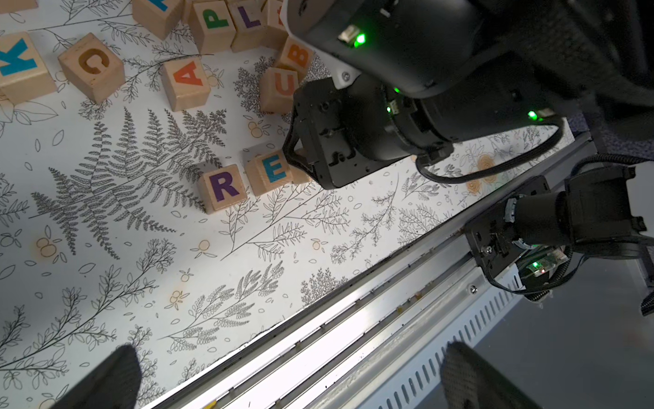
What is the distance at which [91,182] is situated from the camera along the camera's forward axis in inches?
8.44

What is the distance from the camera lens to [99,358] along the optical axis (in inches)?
8.22

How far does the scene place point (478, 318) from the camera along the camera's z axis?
418 millimetres

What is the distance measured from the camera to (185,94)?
0.231 m

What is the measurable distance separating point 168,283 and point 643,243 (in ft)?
1.471

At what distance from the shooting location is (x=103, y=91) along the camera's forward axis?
0.210 m

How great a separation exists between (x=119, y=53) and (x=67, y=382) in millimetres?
233

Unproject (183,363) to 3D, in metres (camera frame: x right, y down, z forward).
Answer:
(-0.111, 0.115, 0.238)

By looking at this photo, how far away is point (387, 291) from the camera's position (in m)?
0.353

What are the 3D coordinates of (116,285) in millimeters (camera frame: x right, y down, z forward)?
(-156, 56, 218)

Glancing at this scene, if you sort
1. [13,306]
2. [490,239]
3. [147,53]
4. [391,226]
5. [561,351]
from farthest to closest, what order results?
1. [561,351]
2. [490,239]
3. [391,226]
4. [147,53]
5. [13,306]

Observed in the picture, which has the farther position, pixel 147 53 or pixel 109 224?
pixel 147 53

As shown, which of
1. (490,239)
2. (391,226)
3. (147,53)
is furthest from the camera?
(490,239)

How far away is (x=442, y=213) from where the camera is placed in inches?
16.13

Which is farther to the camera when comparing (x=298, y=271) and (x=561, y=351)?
(x=561, y=351)

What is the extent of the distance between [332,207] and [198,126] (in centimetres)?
15.1

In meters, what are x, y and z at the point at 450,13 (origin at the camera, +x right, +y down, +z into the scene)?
(0.036, -0.053, 0.094)

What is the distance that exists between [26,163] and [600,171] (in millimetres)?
554

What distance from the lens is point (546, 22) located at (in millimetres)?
90

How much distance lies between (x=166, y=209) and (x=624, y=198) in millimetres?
447

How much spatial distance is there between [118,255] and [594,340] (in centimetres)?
65.9

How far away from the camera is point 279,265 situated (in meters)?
0.289
